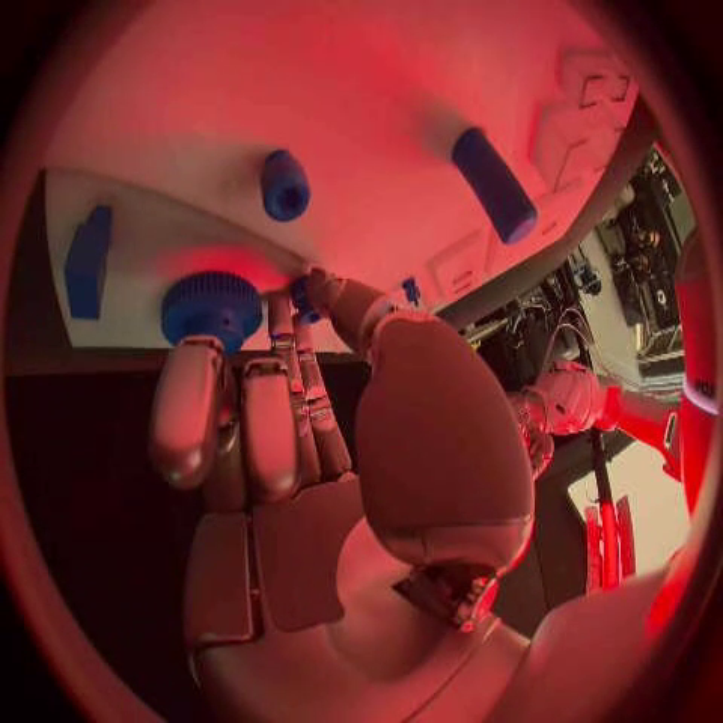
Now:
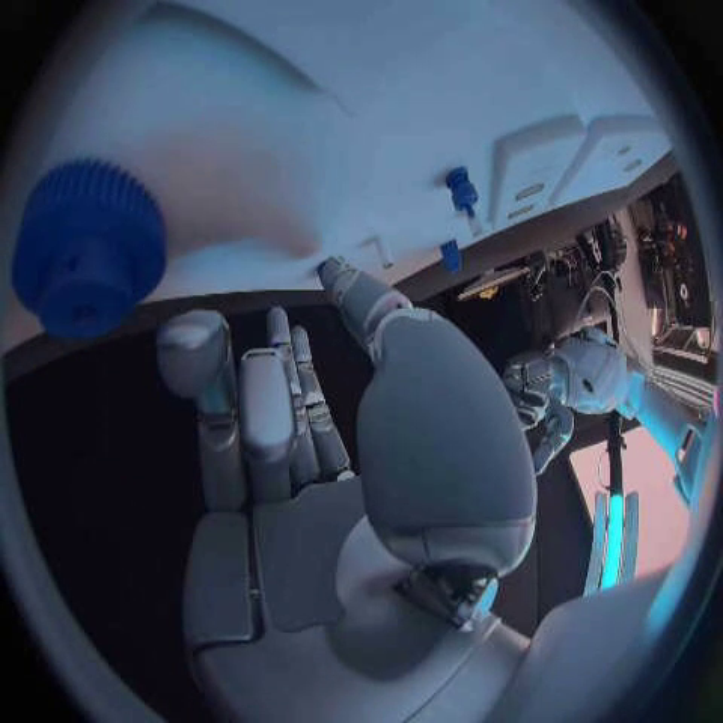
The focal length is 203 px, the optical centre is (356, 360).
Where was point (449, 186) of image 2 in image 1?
[404, 287]
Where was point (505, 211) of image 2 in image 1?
[449, 291]
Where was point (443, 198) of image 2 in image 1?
[402, 294]
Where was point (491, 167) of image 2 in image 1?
[430, 272]
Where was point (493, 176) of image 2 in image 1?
[433, 276]
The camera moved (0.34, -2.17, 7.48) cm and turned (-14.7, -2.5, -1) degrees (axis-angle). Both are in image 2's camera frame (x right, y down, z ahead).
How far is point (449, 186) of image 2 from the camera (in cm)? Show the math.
Match in image 1: (404, 287)
Lens distortion: too large to triangulate
Depth by eye ~ 8.8 cm
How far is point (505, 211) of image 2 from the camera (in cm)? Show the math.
Match in image 1: (449, 291)
Lens distortion: too large to triangulate
Depth by eye ~ 12.3 cm
